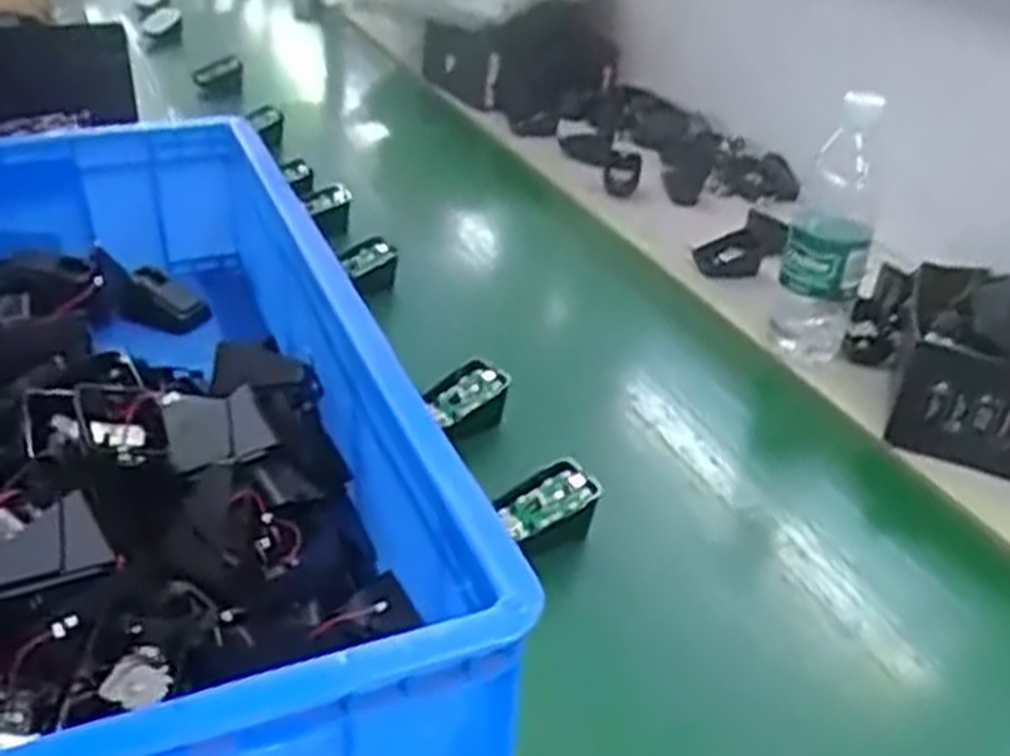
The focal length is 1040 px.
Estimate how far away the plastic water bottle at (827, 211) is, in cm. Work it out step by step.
Edges: (867, 91), (795, 360)
True span ≈ 23.9 cm
Apparent span = √((867 − 795)² + (360 − 91)²) = 278 px
Depth = focal length × true span ÷ apparent span = 1040 × 23.9 ÷ 278 = 89.4 cm
